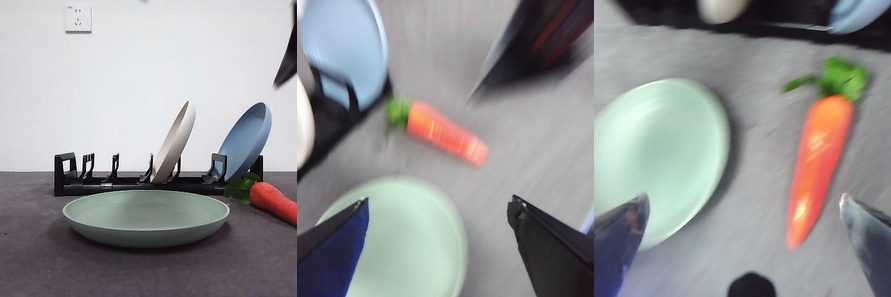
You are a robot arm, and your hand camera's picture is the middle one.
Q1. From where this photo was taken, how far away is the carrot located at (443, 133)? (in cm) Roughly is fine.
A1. 45

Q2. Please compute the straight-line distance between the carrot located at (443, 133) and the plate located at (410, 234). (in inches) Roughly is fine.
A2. 6

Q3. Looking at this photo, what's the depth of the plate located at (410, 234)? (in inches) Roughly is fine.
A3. 15

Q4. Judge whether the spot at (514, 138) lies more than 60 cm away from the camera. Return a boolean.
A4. False

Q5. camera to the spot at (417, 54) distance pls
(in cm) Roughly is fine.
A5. 59

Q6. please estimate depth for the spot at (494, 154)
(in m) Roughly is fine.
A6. 0.44

